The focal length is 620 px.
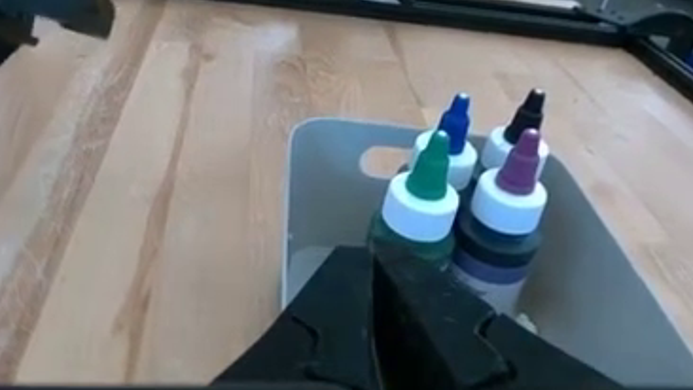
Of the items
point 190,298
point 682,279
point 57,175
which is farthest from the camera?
point 682,279

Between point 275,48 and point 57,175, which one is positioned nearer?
point 57,175

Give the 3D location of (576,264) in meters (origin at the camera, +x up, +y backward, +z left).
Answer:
(-0.031, -0.287, -0.104)

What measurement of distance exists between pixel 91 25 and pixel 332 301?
0.242 metres

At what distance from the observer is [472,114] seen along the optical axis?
0.524m

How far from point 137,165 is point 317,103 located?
164 millimetres

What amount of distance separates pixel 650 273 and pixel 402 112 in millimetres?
216

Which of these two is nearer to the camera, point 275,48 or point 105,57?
point 105,57

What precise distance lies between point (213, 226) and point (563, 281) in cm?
18.7

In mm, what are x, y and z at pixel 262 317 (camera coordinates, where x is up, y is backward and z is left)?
(-59, -301, 41)

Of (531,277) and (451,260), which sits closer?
(451,260)

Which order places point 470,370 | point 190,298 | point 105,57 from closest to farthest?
point 470,370 → point 190,298 → point 105,57

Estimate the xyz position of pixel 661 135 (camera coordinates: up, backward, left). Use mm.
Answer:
(54, -553, -277)

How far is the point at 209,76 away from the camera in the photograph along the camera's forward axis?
0.497 m

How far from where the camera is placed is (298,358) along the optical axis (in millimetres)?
64

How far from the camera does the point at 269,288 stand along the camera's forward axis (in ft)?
1.041

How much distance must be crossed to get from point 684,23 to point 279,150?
0.564m

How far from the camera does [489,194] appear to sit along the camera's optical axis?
0.804ft

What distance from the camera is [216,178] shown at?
38.7cm

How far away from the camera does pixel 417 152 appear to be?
0.804 feet

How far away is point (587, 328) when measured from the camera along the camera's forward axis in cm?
27.4

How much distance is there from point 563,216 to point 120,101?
1.037 feet

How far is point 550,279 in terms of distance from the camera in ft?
1.005
